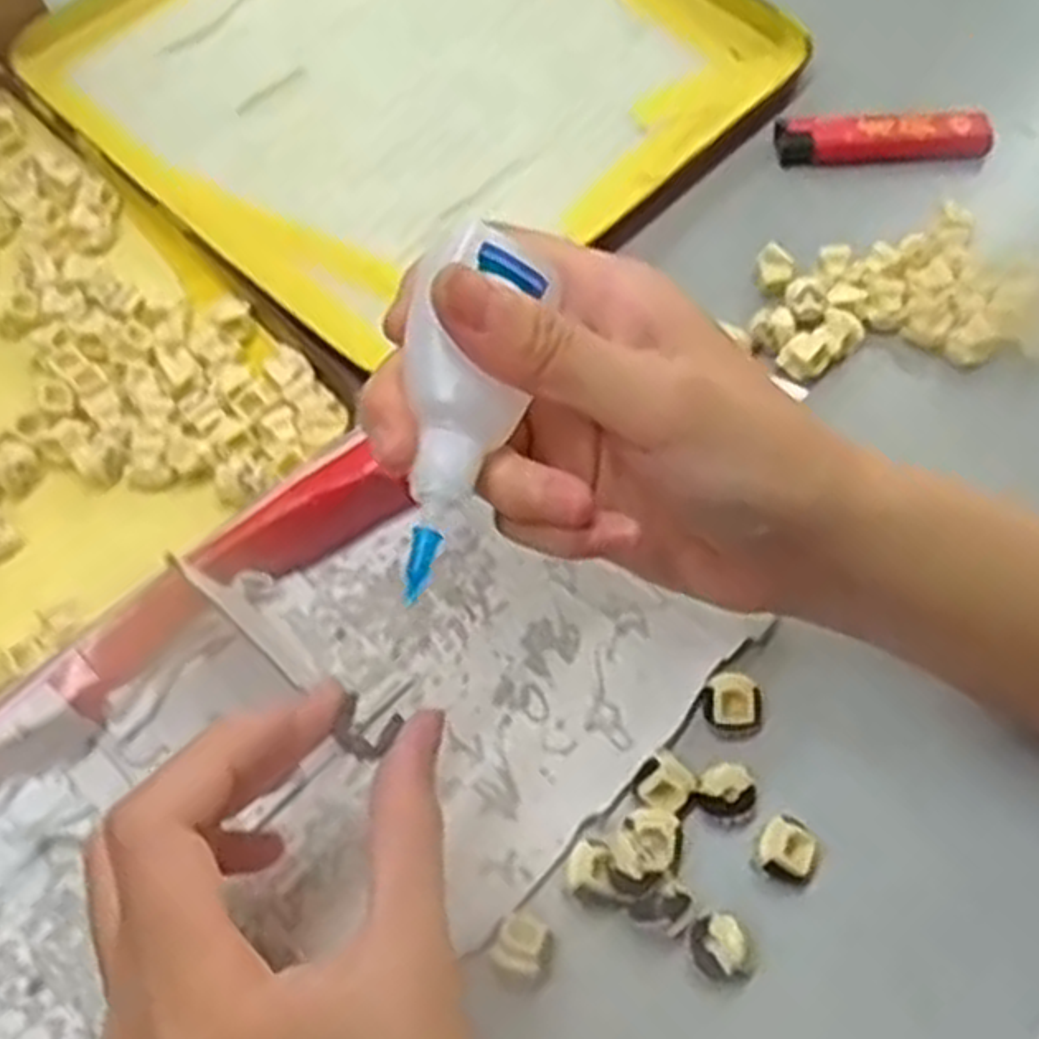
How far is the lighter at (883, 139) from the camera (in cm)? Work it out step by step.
Opposite edges: (773, 143), (994, 135)
Physical size ~ 8.5 cm
Apparent size = sqrt((994 - 773)**2 + (143 - 135)**2) = 221 px
Focal length ~ 1170 px
Depth = focal length * physical size / apparent size = 1170 * 8.5 / 221 = 45.0 cm
